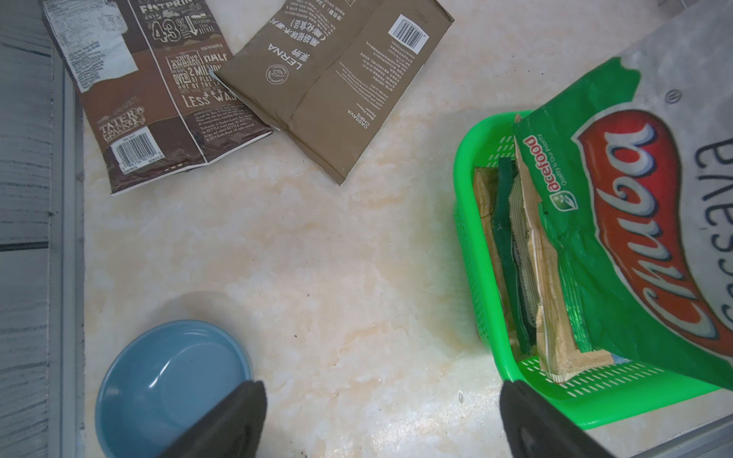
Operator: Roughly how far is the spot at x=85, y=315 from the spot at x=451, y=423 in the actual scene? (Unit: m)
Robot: Just about 0.384 metres.
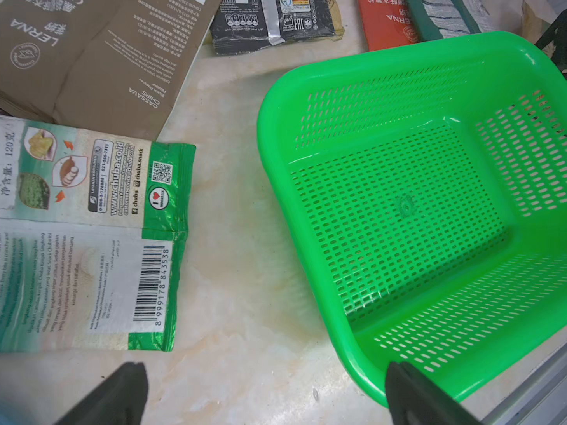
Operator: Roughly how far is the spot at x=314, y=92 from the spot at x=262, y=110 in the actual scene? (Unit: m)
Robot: Just about 0.057 metres.
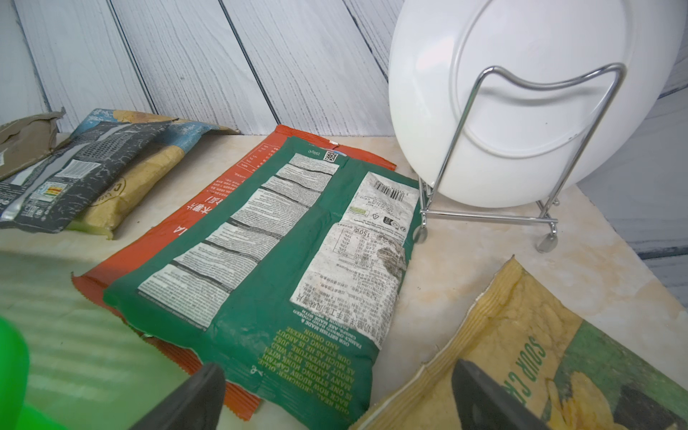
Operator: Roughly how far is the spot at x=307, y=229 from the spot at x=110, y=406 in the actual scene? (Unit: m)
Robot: Just about 0.169 metres.
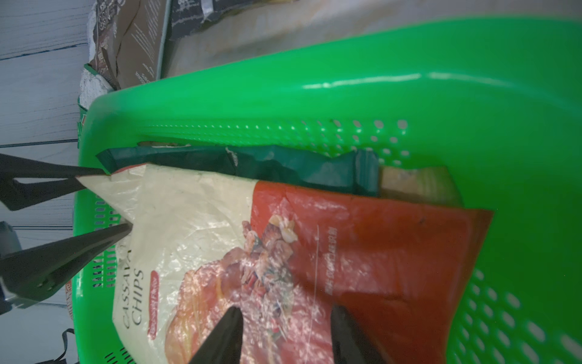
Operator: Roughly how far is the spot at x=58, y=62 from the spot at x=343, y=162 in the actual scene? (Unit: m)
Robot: Just about 0.709 metres.
